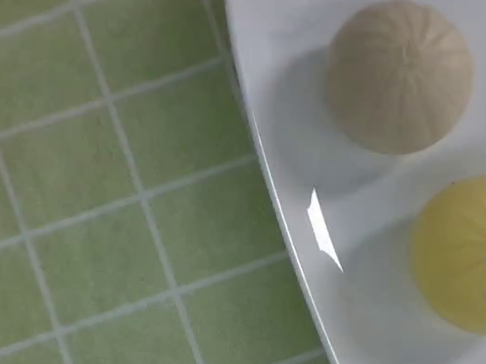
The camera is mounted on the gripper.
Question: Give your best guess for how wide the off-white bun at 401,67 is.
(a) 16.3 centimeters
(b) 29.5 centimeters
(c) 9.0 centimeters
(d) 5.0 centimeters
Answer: d

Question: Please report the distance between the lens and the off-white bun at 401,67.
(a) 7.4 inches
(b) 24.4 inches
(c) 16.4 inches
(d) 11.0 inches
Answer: d

